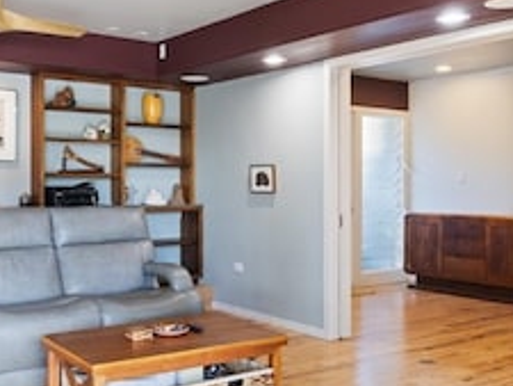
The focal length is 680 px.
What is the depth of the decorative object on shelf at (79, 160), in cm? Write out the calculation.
Endpoints: (61, 164), (104, 166)
Physical size ≈ 37.5 cm
Size in the image = √((104 − 61)² + (166 − 164)²) = 43 px
Depth = focal length × physical size ÷ size in the image = 680 × 37.5 ÷ 43 = 593.0 cm
